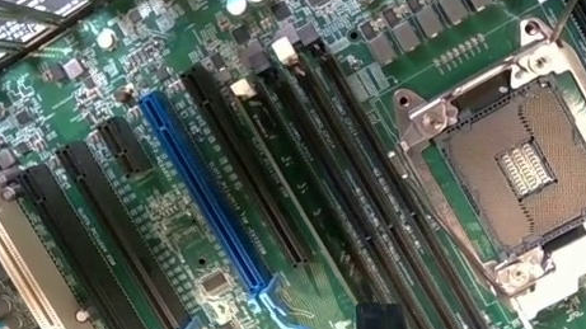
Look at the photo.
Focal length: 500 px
Input: I'd like to know the width of the square processor socket near (520, 158).
A) 50 millimeters B) 19 millimeters C) 81 millimeters D) 31 millimeters
Output: A) 50 millimeters
Input: What is the distance between the motherboard near (331, 116) and the square processor socket near (520, 158), measured point to point?
A) 47 millimeters B) 77 millimeters C) 17 millimeters D) 28 millimeters
Output: B) 77 millimeters
